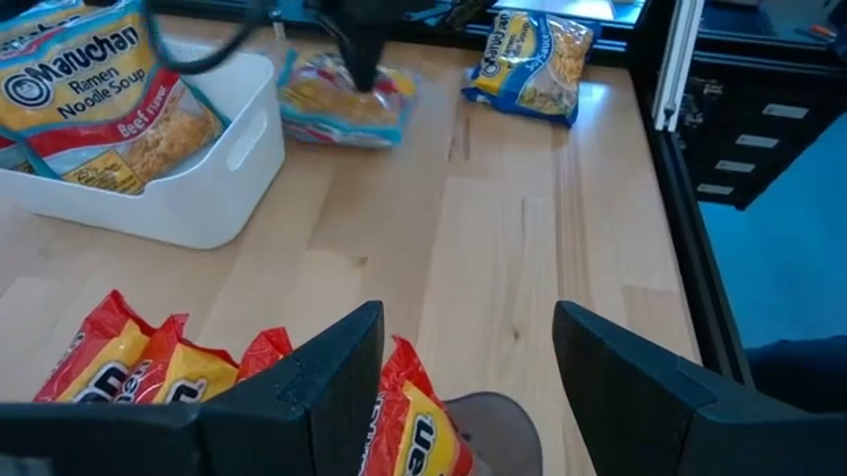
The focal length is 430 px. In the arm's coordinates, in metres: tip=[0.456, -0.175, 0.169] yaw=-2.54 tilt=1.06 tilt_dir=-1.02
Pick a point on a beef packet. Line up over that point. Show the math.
Beef packet: pixel (103, 351)
Where the gripper would land: (436, 417)
Gap right in the picture ≈ -0.131 m
Gap up in the picture ≈ 0.018 m
Picture right, in the arm's axes = (cos(yaw), sin(yaw)) = (cos(-2.54), sin(-2.54)) = (-0.824, -0.566)
Picture up, in the arm's axes = (-sin(yaw), cos(yaw)) = (0.566, -0.824)
Move = gap right × picture right + gap up × picture up = -0.131 × (-0.824, -0.566) + 0.018 × (0.566, -0.824) = (0.118, 0.059) m
Target = tip + move = (0.456, -0.175) + (0.118, 0.059) = (0.574, -0.116) m
Distance to move = √(0.118² + 0.059²) = 0.132 m
Lined up before the move (within 0.02 m)? 0.132 ≥ 0.02, so no
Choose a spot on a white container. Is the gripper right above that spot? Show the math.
White container: pixel (189, 212)
Where the gripper would land: (436, 417)
Gap right in the picture ≈ -0.165 m
Gap up in the picture ≈ 0.151 m
Picture right, in the arm's axes = (cos(yaw), sin(yaw)) = (cos(-2.54), sin(-2.54)) = (-0.824, -0.566)
Picture up, in the arm's axes = (-sin(yaw), cos(yaw)) = (0.566, -0.824)
Move = gap right × picture right + gap up × picture up = -0.165 × (-0.824, -0.566) + 0.151 × (0.566, -0.824) = (0.221, -0.031) m
Target = tip + move = (0.456, -0.175) + (0.221, -0.031) = (0.677, -0.206) m
Distance to move = √(0.221² + (-0.031)²) = 0.223 m
Lined up (within 0.02 m)? 0.223 ≥ 0.02, so no
